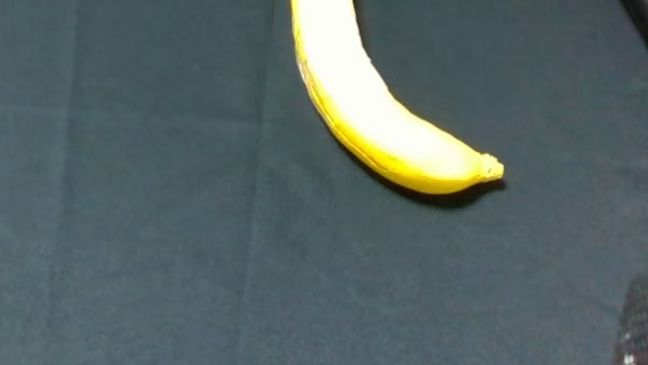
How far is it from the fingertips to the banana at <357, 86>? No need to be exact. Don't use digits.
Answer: twenty-seven centimetres
